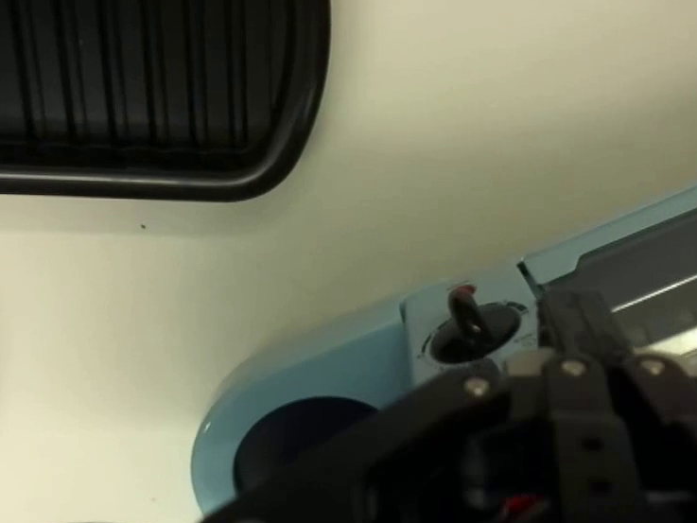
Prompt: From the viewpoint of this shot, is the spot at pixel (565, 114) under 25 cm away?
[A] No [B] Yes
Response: A

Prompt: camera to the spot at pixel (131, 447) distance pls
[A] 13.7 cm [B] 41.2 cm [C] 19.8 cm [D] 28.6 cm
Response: B

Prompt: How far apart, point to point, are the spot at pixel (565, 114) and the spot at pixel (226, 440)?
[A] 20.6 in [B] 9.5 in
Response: B

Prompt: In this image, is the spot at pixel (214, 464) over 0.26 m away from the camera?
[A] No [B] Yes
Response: B

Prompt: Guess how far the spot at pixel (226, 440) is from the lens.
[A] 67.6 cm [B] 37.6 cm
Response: B

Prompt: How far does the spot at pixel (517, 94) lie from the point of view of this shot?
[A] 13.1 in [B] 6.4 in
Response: A

